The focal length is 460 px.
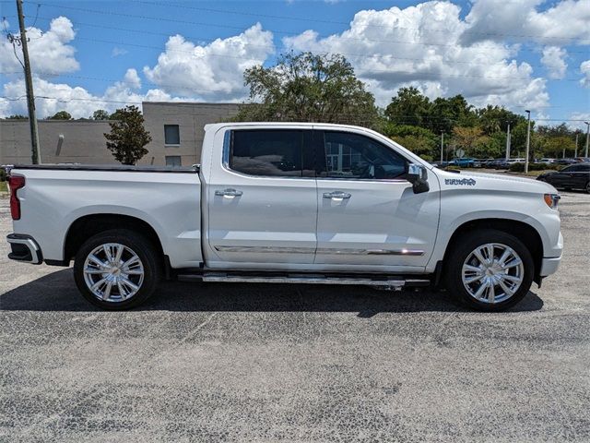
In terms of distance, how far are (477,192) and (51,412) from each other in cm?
411

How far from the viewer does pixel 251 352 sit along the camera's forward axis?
3873mm

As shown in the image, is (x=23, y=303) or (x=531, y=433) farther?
(x=23, y=303)

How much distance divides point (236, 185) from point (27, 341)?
2.35 metres

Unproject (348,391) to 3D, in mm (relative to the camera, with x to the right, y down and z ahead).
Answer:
(381, 1201, 3264)

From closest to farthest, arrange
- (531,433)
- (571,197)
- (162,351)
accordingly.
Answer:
(531,433)
(162,351)
(571,197)

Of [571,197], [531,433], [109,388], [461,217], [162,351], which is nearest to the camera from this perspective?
[531,433]

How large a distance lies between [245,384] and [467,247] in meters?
2.66

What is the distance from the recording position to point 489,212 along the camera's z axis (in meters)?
4.64

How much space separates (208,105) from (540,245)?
4212 cm

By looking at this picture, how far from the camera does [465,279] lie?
4.75 m

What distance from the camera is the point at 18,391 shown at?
3.25 m

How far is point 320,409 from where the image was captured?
3.04 m

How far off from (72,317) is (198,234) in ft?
4.97

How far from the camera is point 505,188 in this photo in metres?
4.68

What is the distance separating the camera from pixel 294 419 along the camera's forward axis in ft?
9.59

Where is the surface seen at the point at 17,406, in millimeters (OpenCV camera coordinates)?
(-1838, 1222, 3057)

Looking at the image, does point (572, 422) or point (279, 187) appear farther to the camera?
point (279, 187)

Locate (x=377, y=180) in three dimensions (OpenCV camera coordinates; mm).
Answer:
(835, -415, 4676)

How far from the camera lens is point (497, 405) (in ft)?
10.2

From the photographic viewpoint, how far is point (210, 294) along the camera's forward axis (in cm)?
539

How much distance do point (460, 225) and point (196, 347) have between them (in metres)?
2.83

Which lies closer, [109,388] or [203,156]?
[109,388]
